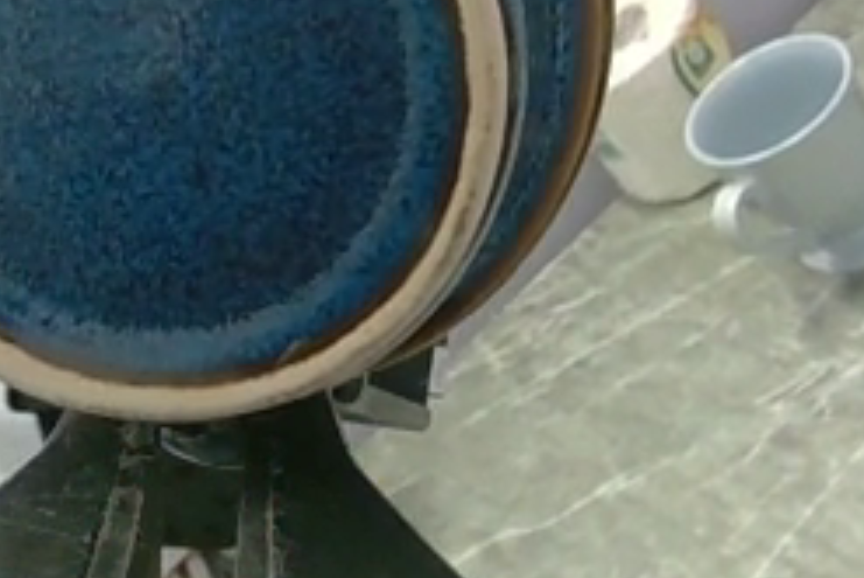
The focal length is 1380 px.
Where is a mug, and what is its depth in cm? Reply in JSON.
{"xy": [816, 194], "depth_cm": 64.0}
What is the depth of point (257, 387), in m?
0.102
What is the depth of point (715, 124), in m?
0.677
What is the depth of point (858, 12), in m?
0.820
